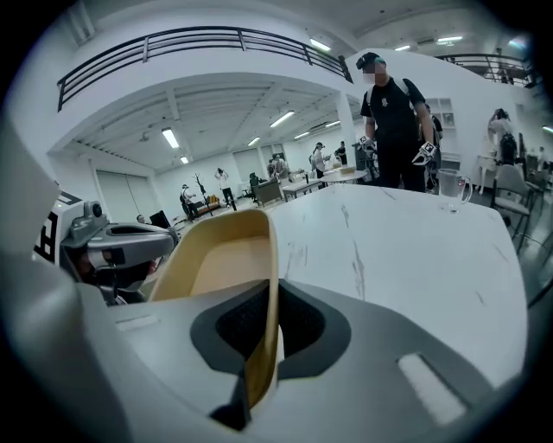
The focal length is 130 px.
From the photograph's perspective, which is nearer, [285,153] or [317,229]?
[317,229]

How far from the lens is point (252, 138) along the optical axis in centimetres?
498.8

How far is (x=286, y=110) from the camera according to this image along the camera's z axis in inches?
138.21

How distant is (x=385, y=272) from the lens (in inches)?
5.87

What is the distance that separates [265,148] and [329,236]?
18.596 ft

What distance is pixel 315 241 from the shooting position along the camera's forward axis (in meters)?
0.270

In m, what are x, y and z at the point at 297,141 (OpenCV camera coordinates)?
(0.903, -3.469, 5.281)

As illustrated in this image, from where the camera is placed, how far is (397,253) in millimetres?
169

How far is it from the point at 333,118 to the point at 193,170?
6341 mm

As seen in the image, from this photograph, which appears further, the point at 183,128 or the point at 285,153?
the point at 285,153

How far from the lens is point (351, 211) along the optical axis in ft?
1.148

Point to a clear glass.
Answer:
[447, 186]

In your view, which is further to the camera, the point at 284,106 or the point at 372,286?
the point at 284,106

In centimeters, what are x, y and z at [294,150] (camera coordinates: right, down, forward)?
(73.7, -303.1, 530.1)

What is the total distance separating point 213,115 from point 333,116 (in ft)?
15.895

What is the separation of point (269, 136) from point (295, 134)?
1136 millimetres

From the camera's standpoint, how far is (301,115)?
13.264ft

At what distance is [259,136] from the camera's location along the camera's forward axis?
4.858 meters
